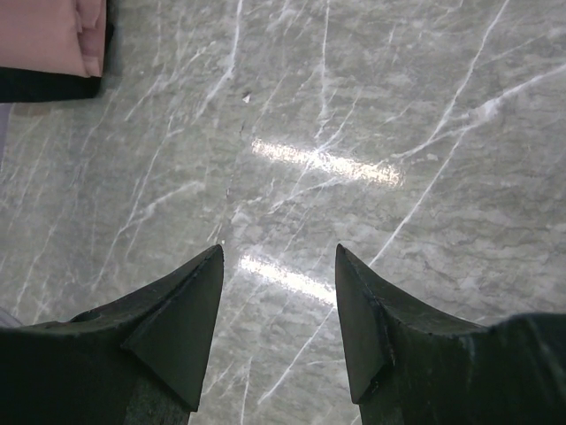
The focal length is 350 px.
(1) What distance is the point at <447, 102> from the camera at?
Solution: Roughly 28.6 cm
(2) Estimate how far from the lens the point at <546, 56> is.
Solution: Roughly 25.6 cm
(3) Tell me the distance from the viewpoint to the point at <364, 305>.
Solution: Roughly 8.7 cm
